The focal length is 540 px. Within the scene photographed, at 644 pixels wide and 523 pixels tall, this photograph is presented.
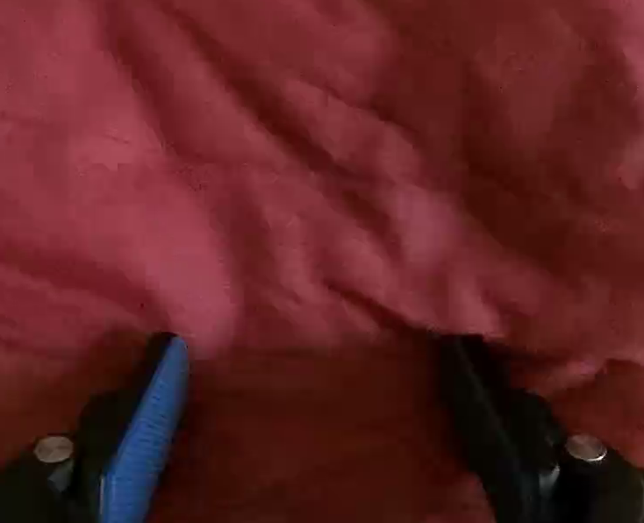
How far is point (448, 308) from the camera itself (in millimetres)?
121

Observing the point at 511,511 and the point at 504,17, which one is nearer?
the point at 511,511

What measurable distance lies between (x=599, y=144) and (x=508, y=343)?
0.051m

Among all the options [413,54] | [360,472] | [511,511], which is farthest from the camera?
[413,54]

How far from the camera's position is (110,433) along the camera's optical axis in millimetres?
83

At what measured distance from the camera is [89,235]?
0.125 metres

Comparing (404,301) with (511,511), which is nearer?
(511,511)

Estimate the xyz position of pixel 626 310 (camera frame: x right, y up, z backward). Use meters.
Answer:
(0.071, -0.013, -0.111)

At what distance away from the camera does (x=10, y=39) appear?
143 mm

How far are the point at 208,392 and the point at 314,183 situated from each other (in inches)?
2.25

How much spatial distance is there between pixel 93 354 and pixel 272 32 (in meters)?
0.099

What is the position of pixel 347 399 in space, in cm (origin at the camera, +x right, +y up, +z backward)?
(0.6, -3.1, -11.7)

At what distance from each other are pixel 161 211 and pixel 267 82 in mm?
45

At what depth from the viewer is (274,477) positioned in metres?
0.110

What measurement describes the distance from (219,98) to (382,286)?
0.224ft

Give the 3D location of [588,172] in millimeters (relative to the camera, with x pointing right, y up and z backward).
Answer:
(62, 19, -114)

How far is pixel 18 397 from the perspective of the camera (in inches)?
4.55

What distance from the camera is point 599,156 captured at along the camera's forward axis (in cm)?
11.2

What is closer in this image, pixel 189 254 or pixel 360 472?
pixel 360 472

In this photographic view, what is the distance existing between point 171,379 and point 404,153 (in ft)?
0.249

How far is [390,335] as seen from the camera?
12.3 cm

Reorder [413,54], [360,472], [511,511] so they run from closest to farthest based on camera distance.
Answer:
[511,511]
[360,472]
[413,54]

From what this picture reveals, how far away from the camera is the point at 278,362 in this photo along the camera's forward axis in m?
0.125
